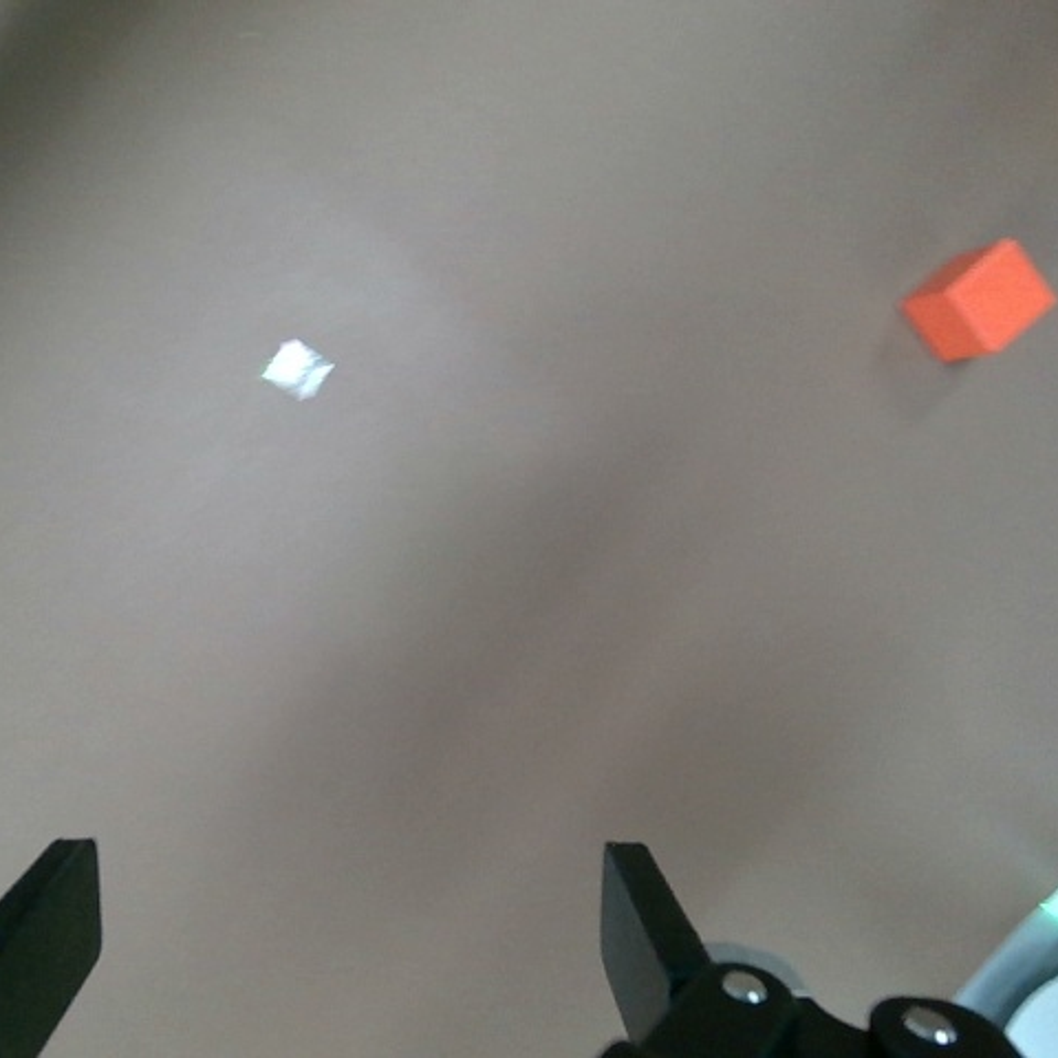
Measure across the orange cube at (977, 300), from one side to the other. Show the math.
True size ≈ 6.1 cm
Edge pixels: (950, 263), (1009, 343)
Size in pixels = √((1009 - 950)² + (343 - 263)²) = 99 px
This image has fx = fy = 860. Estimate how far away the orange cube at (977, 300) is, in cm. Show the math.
Distance from the camera = focal length · true size / size in pixels = 860 · 6.1 / 99 = 53.0 cm
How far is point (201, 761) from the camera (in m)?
0.552
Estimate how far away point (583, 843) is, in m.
0.574
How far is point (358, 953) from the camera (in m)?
0.571
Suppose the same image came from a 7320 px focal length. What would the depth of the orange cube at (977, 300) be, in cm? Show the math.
Distance from the camera = focal length · true size / size in pixels = 7320 · 6.1 / 99 = 451.0 cm
